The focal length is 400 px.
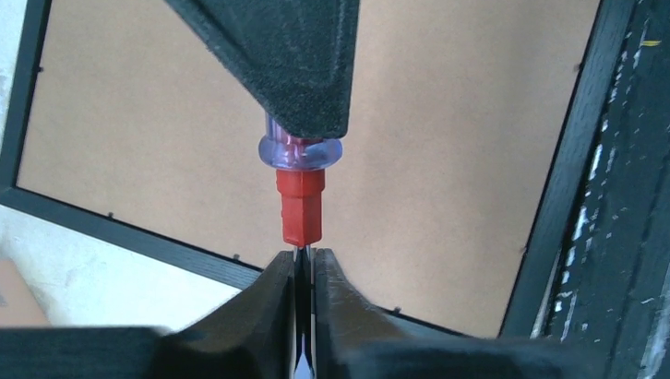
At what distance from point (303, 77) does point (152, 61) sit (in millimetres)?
279

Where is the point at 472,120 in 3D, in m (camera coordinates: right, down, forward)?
(0.092, -0.046, 0.267)

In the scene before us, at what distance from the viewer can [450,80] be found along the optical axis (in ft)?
0.880

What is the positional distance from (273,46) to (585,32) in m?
0.258

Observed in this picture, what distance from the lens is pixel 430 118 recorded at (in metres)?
0.271

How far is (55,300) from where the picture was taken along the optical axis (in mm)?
353

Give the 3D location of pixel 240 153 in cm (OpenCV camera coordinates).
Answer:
(-7.1, -2.7, 29.6)

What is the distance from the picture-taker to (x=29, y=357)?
0.032m

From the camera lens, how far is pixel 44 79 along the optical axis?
0.327 m

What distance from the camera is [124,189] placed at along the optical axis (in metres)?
0.316

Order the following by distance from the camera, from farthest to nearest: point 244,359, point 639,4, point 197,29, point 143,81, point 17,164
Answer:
point 17,164 → point 143,81 → point 639,4 → point 197,29 → point 244,359

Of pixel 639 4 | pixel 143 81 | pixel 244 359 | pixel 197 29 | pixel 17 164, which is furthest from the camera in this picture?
pixel 17 164

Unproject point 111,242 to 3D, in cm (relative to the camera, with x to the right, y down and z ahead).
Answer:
(-18.3, 4.3, 31.8)

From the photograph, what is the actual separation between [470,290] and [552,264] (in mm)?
55

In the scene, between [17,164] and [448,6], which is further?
[17,164]

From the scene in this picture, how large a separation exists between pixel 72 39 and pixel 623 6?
0.404 meters

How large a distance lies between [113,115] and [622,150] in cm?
37.5

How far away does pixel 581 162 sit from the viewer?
10.11 inches

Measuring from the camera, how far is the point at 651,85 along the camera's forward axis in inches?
10.18

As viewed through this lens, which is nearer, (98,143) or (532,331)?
(532,331)

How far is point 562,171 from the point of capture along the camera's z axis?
258 millimetres

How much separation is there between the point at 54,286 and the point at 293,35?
0.391 m

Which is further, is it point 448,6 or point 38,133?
point 38,133
